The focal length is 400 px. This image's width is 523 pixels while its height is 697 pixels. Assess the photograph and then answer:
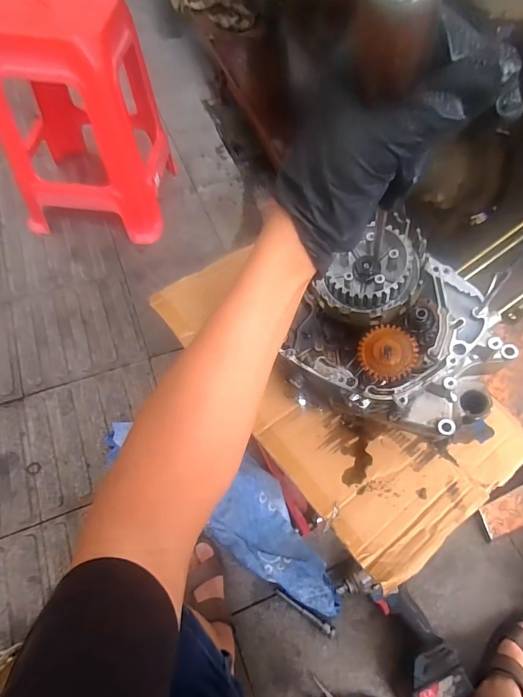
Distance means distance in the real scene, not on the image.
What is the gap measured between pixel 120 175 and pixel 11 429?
68.2cm

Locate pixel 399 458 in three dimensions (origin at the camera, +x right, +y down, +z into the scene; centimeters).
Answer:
(18.9, 15.1, 52.8)

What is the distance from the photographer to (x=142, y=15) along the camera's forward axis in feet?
6.070

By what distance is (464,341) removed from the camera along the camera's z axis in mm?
435

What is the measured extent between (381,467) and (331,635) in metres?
0.411

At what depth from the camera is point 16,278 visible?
1079mm

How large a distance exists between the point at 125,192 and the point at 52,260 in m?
0.276

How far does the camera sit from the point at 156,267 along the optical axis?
113.8 cm

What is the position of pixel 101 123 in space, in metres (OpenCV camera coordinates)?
(-0.374, -0.523, 0.979)

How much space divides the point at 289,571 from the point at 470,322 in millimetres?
551

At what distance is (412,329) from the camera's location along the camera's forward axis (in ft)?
1.405

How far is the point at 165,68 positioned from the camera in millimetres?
1752

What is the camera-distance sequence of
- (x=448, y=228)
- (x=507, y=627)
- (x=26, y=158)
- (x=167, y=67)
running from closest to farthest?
(x=507, y=627) → (x=448, y=228) → (x=26, y=158) → (x=167, y=67)

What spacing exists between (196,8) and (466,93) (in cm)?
177.6

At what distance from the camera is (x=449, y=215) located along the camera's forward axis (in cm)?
91.8

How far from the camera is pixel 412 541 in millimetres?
468

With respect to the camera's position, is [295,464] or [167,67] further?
[167,67]

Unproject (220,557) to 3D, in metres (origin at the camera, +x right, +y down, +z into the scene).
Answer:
(-0.080, 0.407, 0.737)

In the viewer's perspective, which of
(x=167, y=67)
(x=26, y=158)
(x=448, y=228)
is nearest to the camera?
(x=448, y=228)

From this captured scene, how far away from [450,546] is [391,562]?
44.5 centimetres

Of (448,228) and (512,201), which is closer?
(512,201)

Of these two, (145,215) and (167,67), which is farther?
(167,67)

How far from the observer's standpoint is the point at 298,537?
2.415 ft
